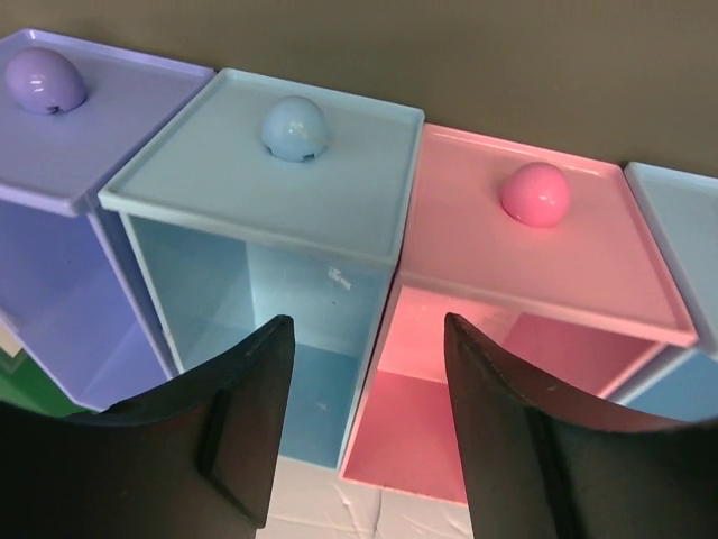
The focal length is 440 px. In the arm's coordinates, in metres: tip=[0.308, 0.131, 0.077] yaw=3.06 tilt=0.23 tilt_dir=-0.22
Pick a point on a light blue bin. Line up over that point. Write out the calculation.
Light blue bin: pixel (245, 236)
Spot straight below the gripper: (367, 326)
Gap right in the picture ≈ -0.026 m
Gap up in the picture ≈ 0.051 m
Picture right, in the arm's axes = (cos(yaw), sin(yaw)) = (cos(3.06), sin(3.06)) = (-0.997, 0.082)
Picture up, in the arm's axes = (-sin(yaw), cos(yaw)) = (-0.082, -0.997)
Move = gap right × picture right + gap up × picture up = -0.026 × (-0.997, 0.082) + 0.051 × (-0.082, -0.997) = (0.022, -0.053) m
Goal = tip + move = (0.308, 0.131) + (0.022, -0.053) = (0.330, 0.078) m
Length of the move = √(0.022² + (-0.053)²) = 0.057 m
Already lined up (within 0.02 m)? 0.057 ≥ 0.02, so no
